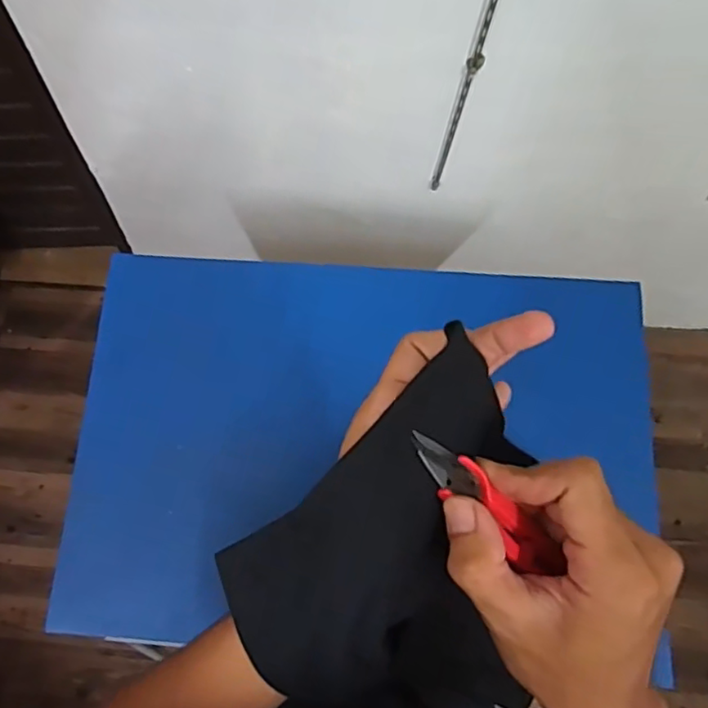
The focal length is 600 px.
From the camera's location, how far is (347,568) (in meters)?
0.251

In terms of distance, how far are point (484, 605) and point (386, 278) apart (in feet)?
2.136

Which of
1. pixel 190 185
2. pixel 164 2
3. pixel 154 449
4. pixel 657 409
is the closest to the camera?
pixel 154 449

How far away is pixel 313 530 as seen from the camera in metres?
0.257

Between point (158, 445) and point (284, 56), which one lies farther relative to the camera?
point (284, 56)

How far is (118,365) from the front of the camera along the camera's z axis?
2.427 feet

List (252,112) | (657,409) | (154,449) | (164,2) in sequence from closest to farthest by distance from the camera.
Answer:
(154,449)
(164,2)
(252,112)
(657,409)

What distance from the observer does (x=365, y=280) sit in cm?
85.3

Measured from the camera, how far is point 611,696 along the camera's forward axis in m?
0.252

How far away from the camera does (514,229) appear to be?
51.57 inches

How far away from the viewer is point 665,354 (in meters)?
1.676

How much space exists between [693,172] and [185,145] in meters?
0.902

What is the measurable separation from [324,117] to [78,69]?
1.352ft

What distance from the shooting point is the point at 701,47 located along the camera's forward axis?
3.144 feet

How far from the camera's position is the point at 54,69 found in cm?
99.2

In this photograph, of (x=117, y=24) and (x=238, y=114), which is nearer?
(x=117, y=24)

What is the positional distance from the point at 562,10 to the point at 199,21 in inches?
19.41

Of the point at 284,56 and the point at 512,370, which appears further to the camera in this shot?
the point at 284,56

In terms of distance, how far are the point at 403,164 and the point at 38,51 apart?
0.630 m

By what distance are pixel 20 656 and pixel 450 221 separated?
142.6 centimetres

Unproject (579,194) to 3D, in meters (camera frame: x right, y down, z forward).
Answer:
(0.406, -0.288, 1.223)

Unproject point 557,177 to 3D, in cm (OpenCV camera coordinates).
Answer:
(35.7, -31.2, 118.9)

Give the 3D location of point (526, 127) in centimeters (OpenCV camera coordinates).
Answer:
(27.3, -36.5, 108.6)
